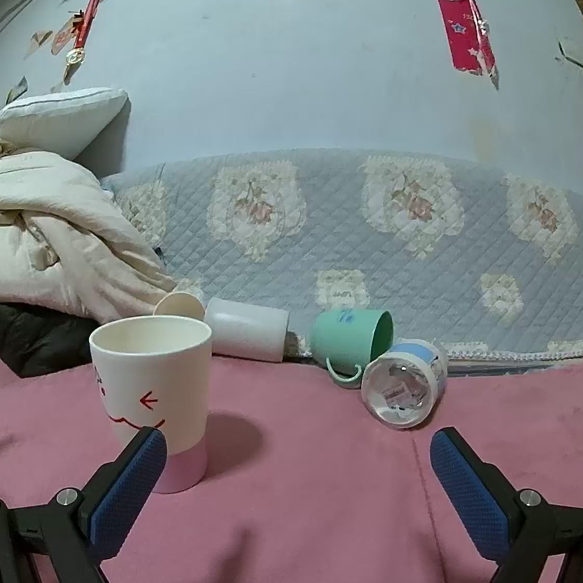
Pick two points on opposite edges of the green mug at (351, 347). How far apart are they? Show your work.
Physical span ≈ 10.0 cm
Endpoints: (351, 308), (351, 388)
Span in pixels = 388 - 308 = 80 px
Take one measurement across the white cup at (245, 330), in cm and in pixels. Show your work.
Physical span ≈ 7.4 cm
Endpoints: (240, 358), (250, 304)
Span in pixels = √((250 - 240)² + (358 - 304)²) = 55 px
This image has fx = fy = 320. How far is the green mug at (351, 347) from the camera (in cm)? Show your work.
Distance = focal length × physical span / span in pixels = 320 × 10.0 / 80 = 40.0 cm
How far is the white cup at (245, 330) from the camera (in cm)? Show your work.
Distance = focal length × physical span / span in pixels = 320 × 7.4 / 55 = 43.1 cm
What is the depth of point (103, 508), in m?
0.061
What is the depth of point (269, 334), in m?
0.411
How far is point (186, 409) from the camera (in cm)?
17.2
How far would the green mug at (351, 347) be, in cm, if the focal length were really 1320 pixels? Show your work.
Distance = focal length × physical span / span in pixels = 1320 × 10.0 / 80 = 165.0 cm
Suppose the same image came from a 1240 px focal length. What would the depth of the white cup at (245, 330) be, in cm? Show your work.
Distance = focal length × physical span / span in pixels = 1240 × 7.4 / 55 = 166.8 cm
